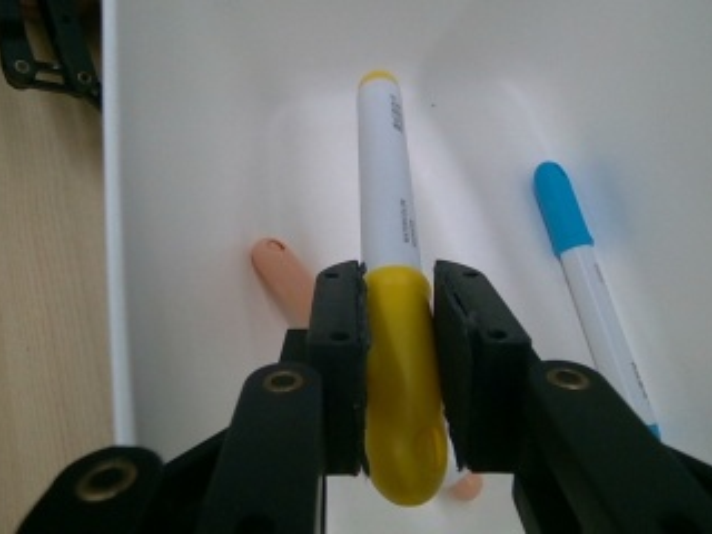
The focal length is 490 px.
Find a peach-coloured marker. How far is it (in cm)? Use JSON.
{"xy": [277, 277], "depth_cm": 20.4}
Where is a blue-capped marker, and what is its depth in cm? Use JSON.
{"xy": [581, 277], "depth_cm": 21.4}
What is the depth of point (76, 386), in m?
0.20
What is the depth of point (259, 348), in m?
0.20
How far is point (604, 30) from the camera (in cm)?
20.5
